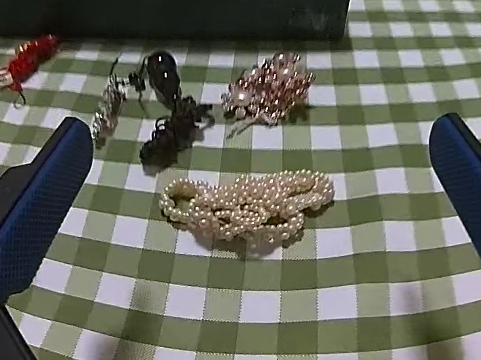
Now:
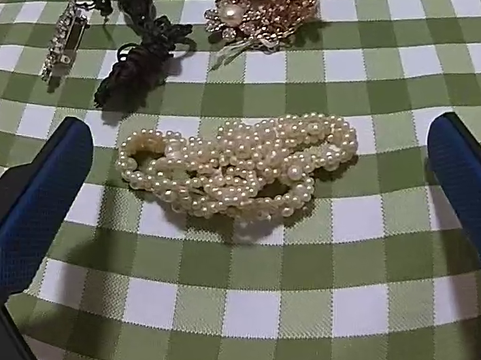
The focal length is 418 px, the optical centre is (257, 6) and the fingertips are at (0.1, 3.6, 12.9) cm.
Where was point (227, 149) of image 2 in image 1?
[244, 192]
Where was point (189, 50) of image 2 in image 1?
[209, 123]
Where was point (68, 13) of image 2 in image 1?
[111, 88]
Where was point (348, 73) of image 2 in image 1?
[328, 143]
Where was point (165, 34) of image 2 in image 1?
[194, 111]
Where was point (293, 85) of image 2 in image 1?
[288, 151]
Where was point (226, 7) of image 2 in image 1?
[238, 92]
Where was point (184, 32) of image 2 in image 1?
[205, 110]
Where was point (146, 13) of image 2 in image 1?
[176, 93]
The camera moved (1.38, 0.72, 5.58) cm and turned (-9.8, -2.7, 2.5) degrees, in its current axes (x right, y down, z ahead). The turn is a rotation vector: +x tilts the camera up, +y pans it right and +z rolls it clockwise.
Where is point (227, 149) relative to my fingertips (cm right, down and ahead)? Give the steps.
Same point in image 1: (244, 192)
Lens distortion: noticeable, but triangulation still works here
With the camera's turn undone = (244, 192) rotated by (9.8, 2.7, -2.5) degrees = (270, 112)
Disparity in x = 270 − 227 = 43 px
Pixels from centre = 270 − 257 = 13 px
Depth = (focal length × move right − pixels from centre × move ahead) / disparity = (418 × 1.38 − 13 × 5.58) / 43 = (576.84 − 72.54) / 43 = 504.3 / 43 = 11.7 cm
Right of the camera ≈ -0.9 cm
Down from the camera ≈ 4.2 cm
From the fingertips = (right, down, depth) − fingertips = (-0.9, 4.2, 11.7) − (0.1, 3.6, 12.9) = (-1.0, 0.6, -1.2) cm
If I closed now, would that point be between the fingertips? yes
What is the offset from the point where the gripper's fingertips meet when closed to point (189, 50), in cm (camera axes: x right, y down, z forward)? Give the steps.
Same point in image 1: (209, 123)
Lens distortion: small
With the camera's turn undone = (209, 123) rotated by (9.8, 2.7, -2.5) degrees = (234, 50)
Disparity in x = 234 − 189 = 45 px
Pixels from centre = 234 − 257 = -23 px
Depth = (focal length × move right − pixels from centre × move ahead) / disparity = (418 × 1.38 − (-23) × 5.58) / 45 = (576.84 − (-128.34)) / 45 = 705.18 / 45 = 15.7 cm
Right of the camera = (x − centre x) × depth / focal length = (189 − 257) × 15.7 / 418 = -2.6 cm
Down from the camera = (y − centre y) × depth / focal length = (50 − 6) × 15.7 / 418 = 1.7 cm
From the fingertips = (right, down, depth) − fingertips = (-2.6, 1.7, 15.7) − (0.1, 3.6, 12.9) = (-2.7, -1.9, 2.8) cm
If I closed now, would that point be between the fingertips? no
